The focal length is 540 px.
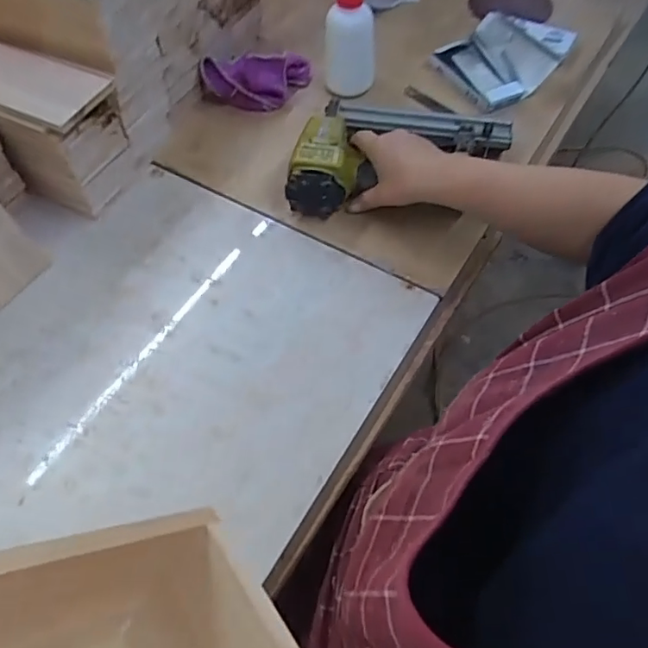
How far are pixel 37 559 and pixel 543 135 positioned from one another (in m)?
0.660

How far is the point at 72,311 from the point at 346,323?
10.62 inches

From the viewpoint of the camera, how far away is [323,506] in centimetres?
43.0

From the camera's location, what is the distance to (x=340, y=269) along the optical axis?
21.73 inches

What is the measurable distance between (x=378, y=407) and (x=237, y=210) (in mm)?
270

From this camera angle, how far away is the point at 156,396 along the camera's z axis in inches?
18.73

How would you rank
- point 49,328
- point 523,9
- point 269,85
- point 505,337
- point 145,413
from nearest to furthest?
point 145,413, point 49,328, point 269,85, point 523,9, point 505,337

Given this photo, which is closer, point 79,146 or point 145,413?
point 145,413

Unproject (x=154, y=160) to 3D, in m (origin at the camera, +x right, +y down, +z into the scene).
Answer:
(-0.195, -0.188, 0.624)

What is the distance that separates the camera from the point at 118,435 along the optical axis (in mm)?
458

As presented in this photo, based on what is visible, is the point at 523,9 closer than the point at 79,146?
No

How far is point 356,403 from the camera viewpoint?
47.5 centimetres

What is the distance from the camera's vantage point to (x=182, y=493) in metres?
0.430

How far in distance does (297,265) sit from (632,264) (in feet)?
1.091

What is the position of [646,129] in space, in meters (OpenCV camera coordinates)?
(0.889, -0.534, 1.503)

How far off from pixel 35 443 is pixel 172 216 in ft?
0.880

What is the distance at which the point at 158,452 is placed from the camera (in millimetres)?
451

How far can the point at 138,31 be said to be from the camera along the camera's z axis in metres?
0.550

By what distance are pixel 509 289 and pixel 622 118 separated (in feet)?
2.375

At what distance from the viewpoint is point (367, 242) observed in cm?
56.2

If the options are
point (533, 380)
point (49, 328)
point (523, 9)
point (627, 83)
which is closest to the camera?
point (533, 380)

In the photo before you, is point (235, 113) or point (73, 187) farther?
point (235, 113)

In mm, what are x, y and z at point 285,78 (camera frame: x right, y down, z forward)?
(-49, -307, 679)
